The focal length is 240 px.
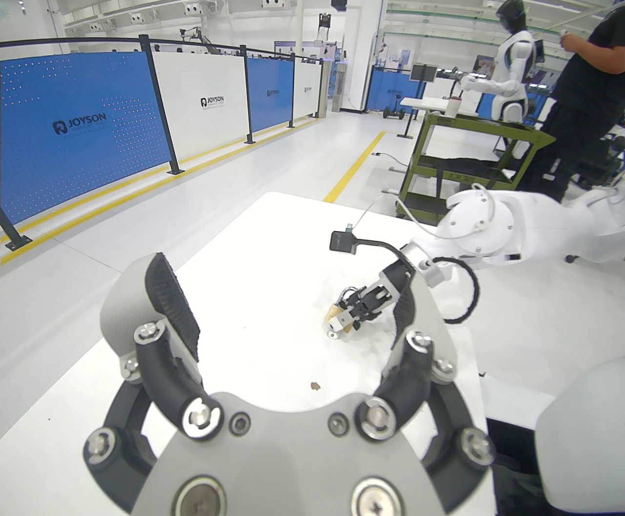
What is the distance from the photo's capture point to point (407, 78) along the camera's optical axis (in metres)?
4.60

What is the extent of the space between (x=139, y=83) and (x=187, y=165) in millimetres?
871

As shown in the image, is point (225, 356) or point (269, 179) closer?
point (225, 356)

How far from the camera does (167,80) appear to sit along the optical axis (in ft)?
6.53

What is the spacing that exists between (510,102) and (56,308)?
138.52 inches

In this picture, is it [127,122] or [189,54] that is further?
[189,54]

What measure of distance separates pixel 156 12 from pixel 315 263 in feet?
20.14

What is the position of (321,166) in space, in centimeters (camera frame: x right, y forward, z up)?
(31.8, 286.9, 116.3)

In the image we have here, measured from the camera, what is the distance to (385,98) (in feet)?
16.41

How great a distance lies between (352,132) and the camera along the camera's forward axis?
4.23 meters

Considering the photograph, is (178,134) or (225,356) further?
(178,134)

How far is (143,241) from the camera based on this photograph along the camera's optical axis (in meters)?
1.55

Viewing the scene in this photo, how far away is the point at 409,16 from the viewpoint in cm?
420.0

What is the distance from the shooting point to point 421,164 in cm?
160.9

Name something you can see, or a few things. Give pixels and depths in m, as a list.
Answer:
- tiny brown crumb (315, 386): 0.339 m

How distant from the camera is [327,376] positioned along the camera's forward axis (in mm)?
352

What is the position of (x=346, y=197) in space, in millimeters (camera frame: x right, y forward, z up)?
(495, 2255, 614)

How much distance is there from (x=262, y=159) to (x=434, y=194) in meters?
2.00
